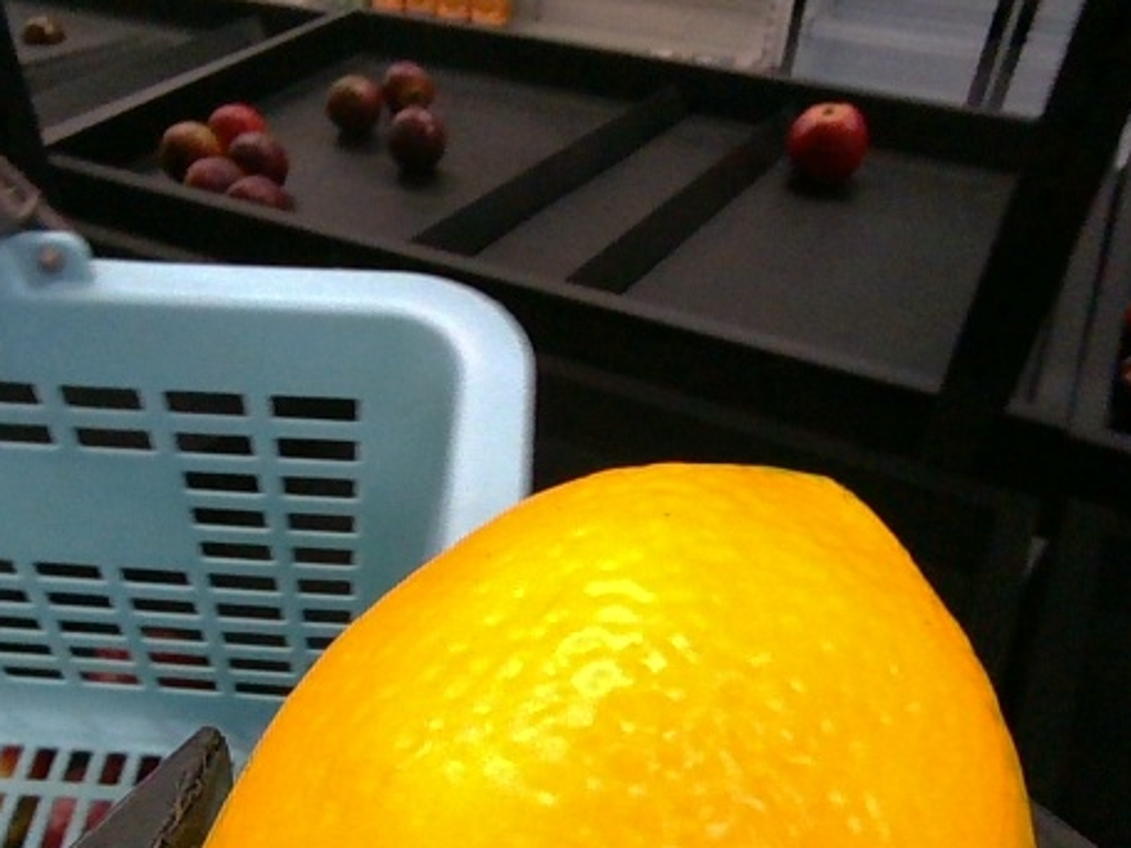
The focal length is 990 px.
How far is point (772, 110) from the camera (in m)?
1.405
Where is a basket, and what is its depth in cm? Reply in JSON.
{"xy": [40, 509], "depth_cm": 30.7}
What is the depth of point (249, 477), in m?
0.300
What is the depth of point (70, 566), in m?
0.333
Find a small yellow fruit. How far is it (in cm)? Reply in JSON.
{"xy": [636, 829], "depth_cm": 6.1}
